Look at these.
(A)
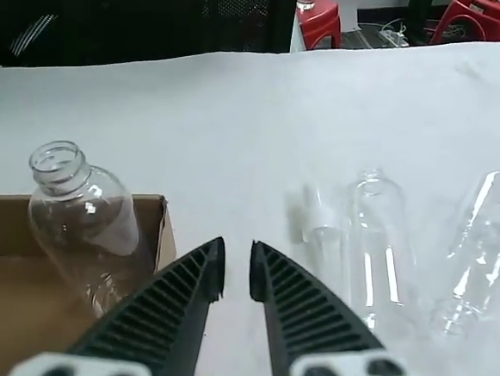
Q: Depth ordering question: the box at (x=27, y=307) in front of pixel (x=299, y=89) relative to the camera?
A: yes
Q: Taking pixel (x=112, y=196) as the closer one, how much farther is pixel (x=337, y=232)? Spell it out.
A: ten centimetres
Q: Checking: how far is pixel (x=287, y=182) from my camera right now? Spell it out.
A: twenty-nine centimetres
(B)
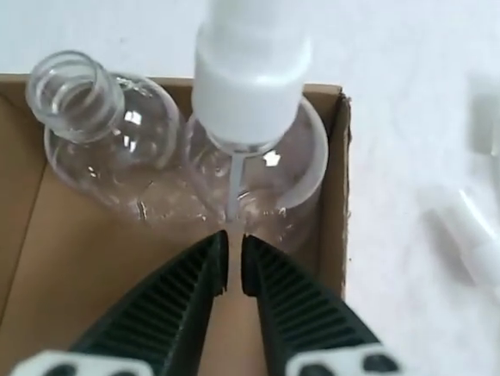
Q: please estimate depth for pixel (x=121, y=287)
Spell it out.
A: nineteen centimetres
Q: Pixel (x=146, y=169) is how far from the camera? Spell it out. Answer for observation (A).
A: thirty centimetres
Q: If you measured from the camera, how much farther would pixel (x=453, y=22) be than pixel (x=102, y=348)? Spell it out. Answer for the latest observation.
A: fourteen centimetres
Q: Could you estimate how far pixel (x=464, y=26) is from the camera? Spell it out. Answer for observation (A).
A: one hundred fifty-three centimetres
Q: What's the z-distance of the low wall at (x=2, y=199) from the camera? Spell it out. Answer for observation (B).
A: eighteen centimetres
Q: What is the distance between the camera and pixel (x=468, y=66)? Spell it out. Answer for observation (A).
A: forty centimetres
